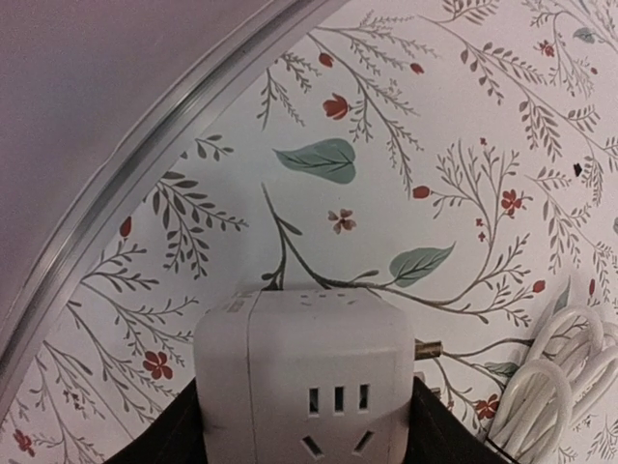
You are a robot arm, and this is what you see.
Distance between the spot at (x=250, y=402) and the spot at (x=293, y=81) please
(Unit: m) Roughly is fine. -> It comes to 0.13 m.
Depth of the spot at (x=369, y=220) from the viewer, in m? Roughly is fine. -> Looks like 0.14 m.
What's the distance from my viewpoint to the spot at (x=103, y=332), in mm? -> Maybe 125 mm.
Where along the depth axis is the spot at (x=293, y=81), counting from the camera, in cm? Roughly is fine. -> Estimated at 14 cm.
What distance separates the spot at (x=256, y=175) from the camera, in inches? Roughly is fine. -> Somewhere near 5 in.
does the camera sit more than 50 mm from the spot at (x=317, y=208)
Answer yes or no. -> Yes
